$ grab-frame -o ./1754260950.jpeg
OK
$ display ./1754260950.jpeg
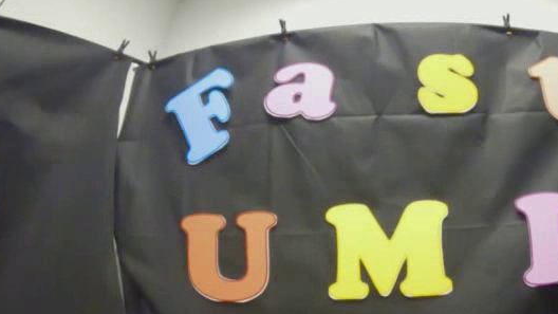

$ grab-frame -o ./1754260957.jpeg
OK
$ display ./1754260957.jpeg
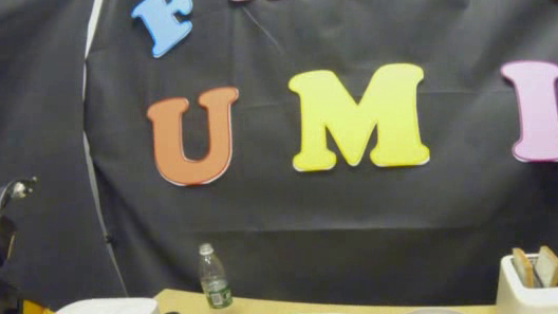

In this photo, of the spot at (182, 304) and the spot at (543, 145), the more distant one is the spot at (182, 304).
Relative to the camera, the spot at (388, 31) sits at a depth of 86.0 centimetres.
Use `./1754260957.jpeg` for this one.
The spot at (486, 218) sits 71.8 centimetres from the camera.
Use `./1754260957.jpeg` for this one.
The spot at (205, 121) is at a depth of 100.4 centimetres.
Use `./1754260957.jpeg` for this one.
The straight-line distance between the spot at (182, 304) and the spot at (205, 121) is 60.9 centimetres.
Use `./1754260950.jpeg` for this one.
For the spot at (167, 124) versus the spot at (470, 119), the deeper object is the spot at (167, 124).
